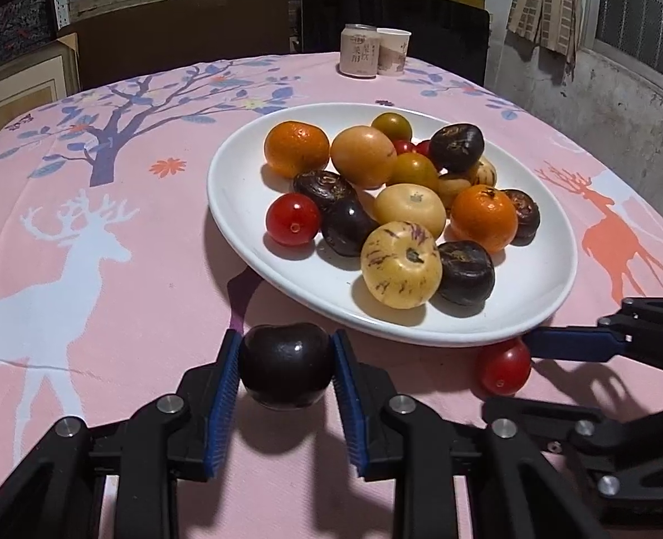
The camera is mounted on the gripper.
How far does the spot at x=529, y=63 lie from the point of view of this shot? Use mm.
1262 mm.
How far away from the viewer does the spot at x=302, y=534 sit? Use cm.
Roughly 10.1 cm.
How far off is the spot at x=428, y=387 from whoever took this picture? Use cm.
The depth is 15.3 cm.
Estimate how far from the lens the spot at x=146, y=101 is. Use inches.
Approximately 15.2 in.
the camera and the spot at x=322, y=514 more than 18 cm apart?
No.
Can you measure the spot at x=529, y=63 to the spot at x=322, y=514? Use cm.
They're about 188.1 cm apart.
